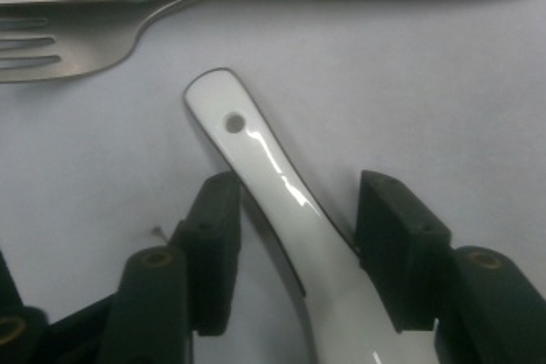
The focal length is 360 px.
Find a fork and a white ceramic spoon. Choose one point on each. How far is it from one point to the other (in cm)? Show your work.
Fork: at (61, 40), depth ≈ 10.4 cm
White ceramic spoon: at (360, 345), depth ≈ 8.9 cm
Gap across the image ≈ 11.7 cm
Depth gap = 10.4 - 8.9 = 1.5 cm
Total distance = √(gap across the image² + depth gap²) = √(11.7² + 1.5²) = 11.8 cm
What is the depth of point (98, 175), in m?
0.109
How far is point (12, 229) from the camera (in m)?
0.108
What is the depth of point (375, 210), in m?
0.082
